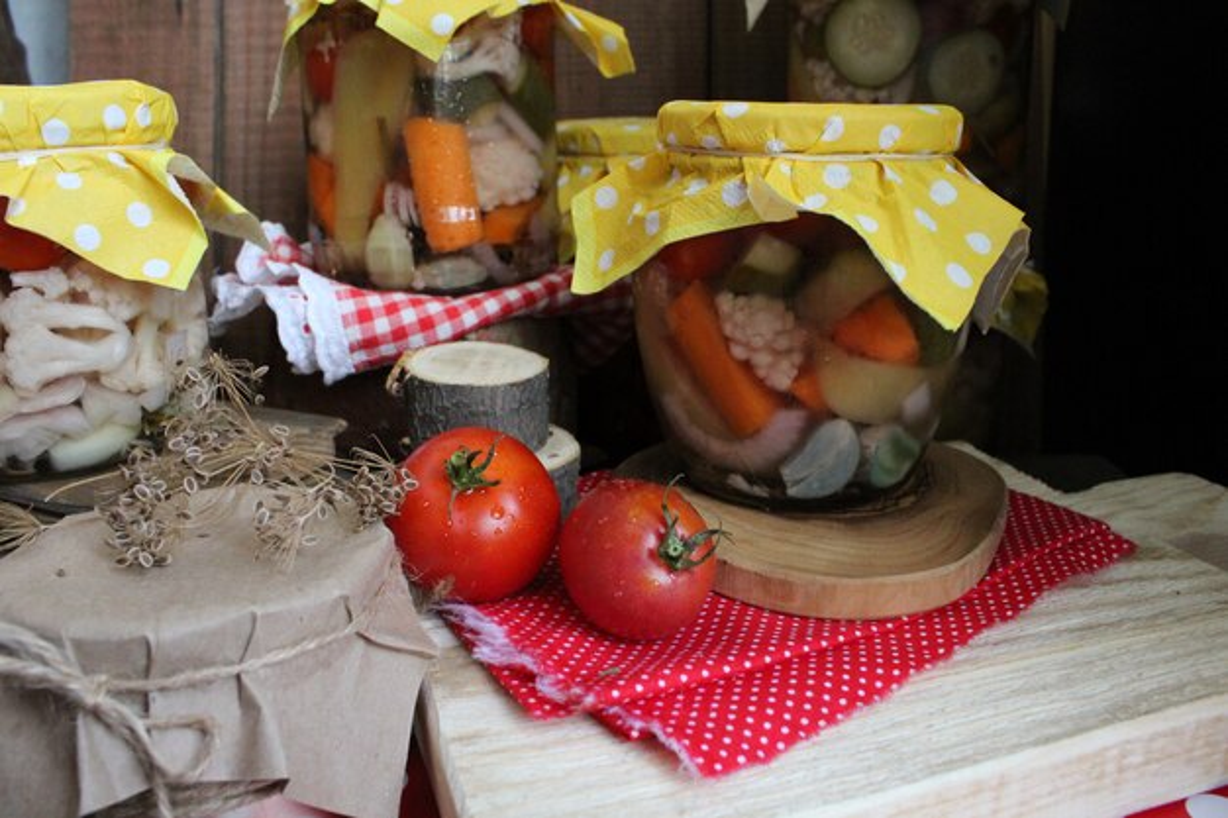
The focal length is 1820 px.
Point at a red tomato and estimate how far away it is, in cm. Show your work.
Location: (477, 514)
Edge pixels: (475, 426), (477, 601)
Apparent span = √((477 - 475)² + (601 - 426)²) = 175 px
Physical span ≈ 6.3 cm
Distance = focal length × physical span / apparent span = 1820 × 6.3 / 175 = 65.5 cm
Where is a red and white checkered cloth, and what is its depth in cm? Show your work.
Location: (399, 316)
Edge pixels: (218, 301), (630, 324)
Apparent span = √((630 - 218)² + (324 - 301)²) = 413 px
Physical span ≈ 17.7 cm
Distance = focal length × physical span / apparent span = 1820 × 17.7 / 413 = 78.0 cm
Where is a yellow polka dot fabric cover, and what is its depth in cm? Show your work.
Location: (818, 179)
Edge pixels: (583, 191), (1023, 214)
Apparent span = √((1023 - 583)² + (214 - 191)²) = 441 px
Physical span ≈ 15.9 cm
Distance = focal length × physical span / apparent span = 1820 × 15.9 / 441 = 65.6 cm
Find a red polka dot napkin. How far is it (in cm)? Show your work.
Location: (760, 652)
Edge pixels: (512, 693), (1130, 546)
Apparent span = √((1130 - 512)² + (693 - 546)²) = 635 px
Physical span ≈ 22.1 cm
Distance = focal length × physical span / apparent span = 1820 × 22.1 / 635 = 63.3 cm
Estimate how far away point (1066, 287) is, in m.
0.95
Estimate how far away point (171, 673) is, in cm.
52.5
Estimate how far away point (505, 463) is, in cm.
66.8
